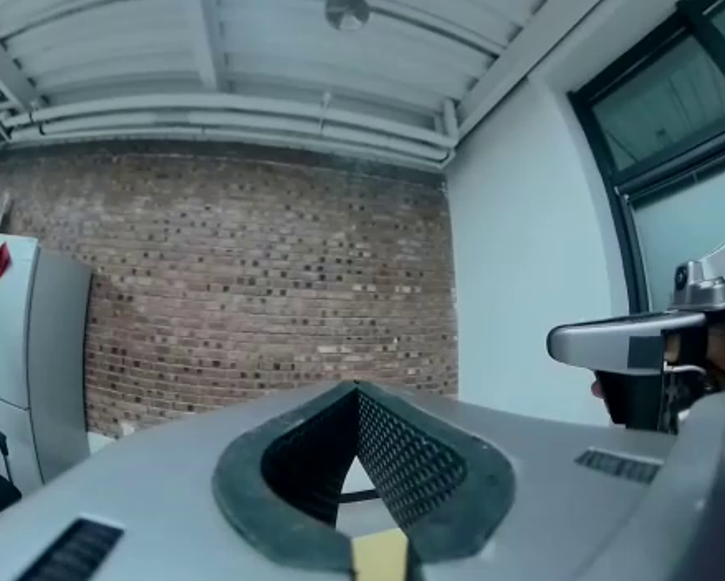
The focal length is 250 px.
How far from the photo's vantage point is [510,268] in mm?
1396

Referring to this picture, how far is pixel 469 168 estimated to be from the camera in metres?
1.71

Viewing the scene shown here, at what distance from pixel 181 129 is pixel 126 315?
4.139ft

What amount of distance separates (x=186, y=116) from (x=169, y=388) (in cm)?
168.9

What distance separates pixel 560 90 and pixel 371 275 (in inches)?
68.45

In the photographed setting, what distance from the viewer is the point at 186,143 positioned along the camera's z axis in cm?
137.0

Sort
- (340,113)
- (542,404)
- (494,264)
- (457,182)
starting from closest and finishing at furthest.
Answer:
1. (542,404)
2. (340,113)
3. (494,264)
4. (457,182)

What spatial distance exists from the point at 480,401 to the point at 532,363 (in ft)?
1.68

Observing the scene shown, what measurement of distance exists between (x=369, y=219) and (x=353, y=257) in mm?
320

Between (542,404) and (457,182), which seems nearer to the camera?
(542,404)

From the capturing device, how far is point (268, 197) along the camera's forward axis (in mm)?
1534

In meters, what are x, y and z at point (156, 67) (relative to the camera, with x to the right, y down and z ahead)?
(-1.395, -1.468, 0.972)

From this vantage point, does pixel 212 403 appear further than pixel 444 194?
No

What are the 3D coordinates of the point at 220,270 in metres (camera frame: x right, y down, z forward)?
(-0.867, -0.108, 1.401)

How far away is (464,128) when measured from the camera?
157.6cm

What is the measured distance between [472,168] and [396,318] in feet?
4.15

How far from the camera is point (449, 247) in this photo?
76.04 inches

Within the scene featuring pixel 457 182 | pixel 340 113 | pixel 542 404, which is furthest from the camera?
pixel 457 182

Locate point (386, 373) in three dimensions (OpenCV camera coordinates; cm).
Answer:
(16.2, 56.1, 166.7)

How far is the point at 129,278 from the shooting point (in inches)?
47.47

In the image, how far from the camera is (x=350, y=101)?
156.1 cm

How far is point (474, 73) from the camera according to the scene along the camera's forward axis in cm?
126.7

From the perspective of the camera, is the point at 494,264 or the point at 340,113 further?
the point at 494,264
